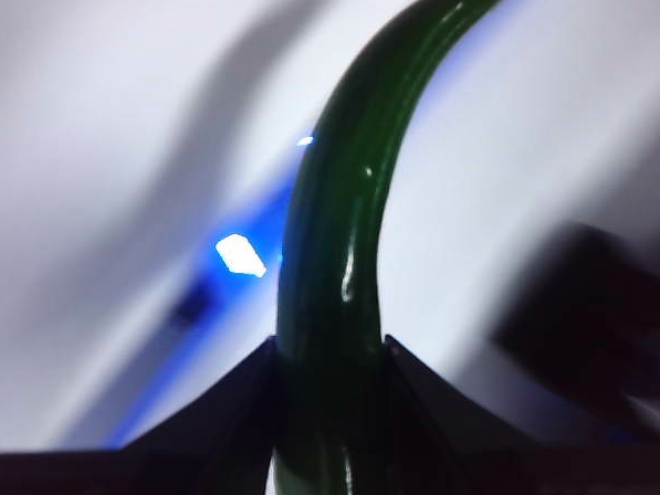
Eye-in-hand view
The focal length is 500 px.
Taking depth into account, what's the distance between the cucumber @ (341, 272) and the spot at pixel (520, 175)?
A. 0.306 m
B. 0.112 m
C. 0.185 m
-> C. 0.185 m
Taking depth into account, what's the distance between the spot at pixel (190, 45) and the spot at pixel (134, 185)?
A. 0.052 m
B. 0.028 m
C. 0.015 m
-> A. 0.052 m
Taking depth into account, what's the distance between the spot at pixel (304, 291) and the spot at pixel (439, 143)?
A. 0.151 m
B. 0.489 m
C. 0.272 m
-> A. 0.151 m
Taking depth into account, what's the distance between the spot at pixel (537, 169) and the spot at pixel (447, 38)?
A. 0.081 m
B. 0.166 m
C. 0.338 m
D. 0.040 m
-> B. 0.166 m
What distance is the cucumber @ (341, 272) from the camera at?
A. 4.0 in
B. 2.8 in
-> A. 4.0 in
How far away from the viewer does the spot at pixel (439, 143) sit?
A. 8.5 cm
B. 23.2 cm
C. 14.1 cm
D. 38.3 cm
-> B. 23.2 cm
